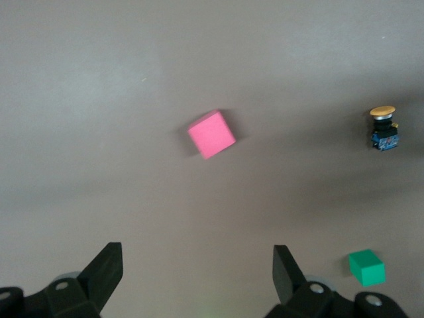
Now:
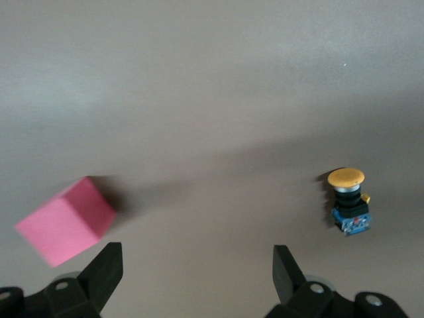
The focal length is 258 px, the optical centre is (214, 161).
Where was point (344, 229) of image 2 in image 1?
[380, 146]
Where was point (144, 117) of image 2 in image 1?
[257, 70]
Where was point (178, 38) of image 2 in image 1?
[282, 21]
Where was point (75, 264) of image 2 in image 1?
[201, 171]
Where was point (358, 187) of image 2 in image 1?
[390, 115]
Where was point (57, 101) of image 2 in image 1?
[206, 60]
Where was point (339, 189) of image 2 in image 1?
[377, 118]
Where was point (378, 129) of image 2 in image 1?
[403, 80]
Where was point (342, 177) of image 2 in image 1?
[380, 110]
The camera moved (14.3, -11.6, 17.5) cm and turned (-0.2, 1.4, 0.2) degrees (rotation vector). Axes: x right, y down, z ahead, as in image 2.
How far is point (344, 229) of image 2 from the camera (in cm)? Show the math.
Match in image 1: (380, 146)
Lens distortion: small
Without the rotation = (380, 146) rotated by (0.2, -1.4, -0.2) degrees = (371, 145)
Disparity in y = 145 − 229 = -84 px
Pixels from centre = 145 − 161 = -16 px
Depth = (focal length × move down − pixels from centre × move ahead) ÷ disparity = (258 × (-11.6) − (-16) × 17.5) ÷ (-84) = (-2992.8 − (-280)) ÷ (-84) = -2712.8 ÷ (-84) = 32.3 cm
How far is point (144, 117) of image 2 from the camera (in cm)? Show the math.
Match in image 1: (257, 70)
Lens distortion: small
Without the rotation = (257, 70) rotated by (0.2, -1.4, -0.2) degrees = (250, 69)
Disparity in x = 250 − 144 = 106 px
Pixels from centre = 250 − 214 = 36 px
Depth = (focal length × move right − pixels from centre × move ahead) ÷ disparity = (258 × 14.3 − 36 × 17.5) ÷ 106 = (3689.4 − 630) ÷ 106 = 3059.4 ÷ 106 = 28.9 cm
